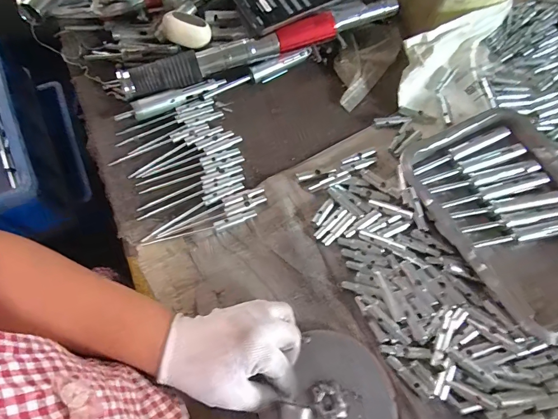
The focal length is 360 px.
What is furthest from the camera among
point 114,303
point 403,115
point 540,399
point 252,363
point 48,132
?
point 48,132

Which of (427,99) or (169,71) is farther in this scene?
(427,99)

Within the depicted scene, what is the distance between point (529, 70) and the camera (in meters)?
0.551

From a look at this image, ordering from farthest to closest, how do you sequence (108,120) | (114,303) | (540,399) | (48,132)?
(48,132)
(108,120)
(540,399)
(114,303)

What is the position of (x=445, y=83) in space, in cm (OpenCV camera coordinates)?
(24.1, -18.3, 52.8)

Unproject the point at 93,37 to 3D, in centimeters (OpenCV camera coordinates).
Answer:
(-26.5, -24.5, 49.8)

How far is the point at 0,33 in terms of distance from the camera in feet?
2.848

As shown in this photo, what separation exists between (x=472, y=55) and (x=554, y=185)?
22.6 centimetres

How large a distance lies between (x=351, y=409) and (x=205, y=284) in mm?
185

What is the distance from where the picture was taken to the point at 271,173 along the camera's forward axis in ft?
1.482

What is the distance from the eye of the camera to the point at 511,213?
44.4 centimetres

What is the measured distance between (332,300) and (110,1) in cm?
46.3

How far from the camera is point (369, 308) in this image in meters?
0.380

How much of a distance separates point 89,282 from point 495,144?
1.651 ft

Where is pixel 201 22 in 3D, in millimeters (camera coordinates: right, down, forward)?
(-104, -250, 471)

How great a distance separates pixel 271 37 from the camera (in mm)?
478

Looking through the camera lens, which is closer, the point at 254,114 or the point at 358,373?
the point at 358,373

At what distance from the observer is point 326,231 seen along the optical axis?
16.63 inches

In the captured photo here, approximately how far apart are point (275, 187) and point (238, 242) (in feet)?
0.269

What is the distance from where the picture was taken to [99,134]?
0.441 meters

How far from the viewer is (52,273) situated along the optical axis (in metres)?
0.326

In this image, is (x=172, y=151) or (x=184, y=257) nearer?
(x=184, y=257)

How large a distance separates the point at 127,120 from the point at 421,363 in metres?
0.435
